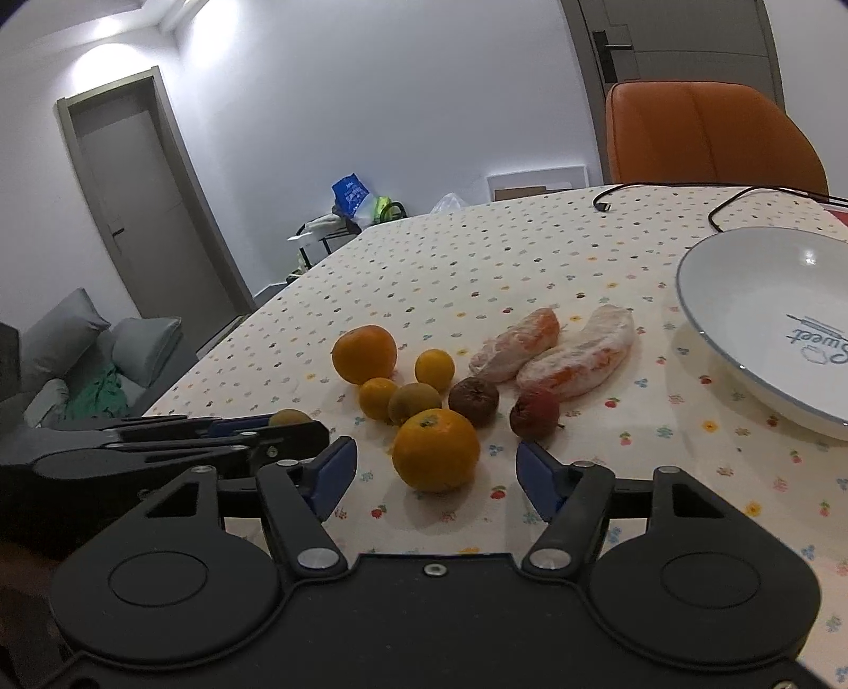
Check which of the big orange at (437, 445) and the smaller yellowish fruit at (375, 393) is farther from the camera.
The smaller yellowish fruit
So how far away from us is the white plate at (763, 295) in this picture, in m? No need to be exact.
Roughly 0.20 metres
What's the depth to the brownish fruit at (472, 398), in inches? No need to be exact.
Roughly 8 inches
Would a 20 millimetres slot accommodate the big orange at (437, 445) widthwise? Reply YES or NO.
NO
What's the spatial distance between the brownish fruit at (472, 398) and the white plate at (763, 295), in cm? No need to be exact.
Roughly 22 centimetres
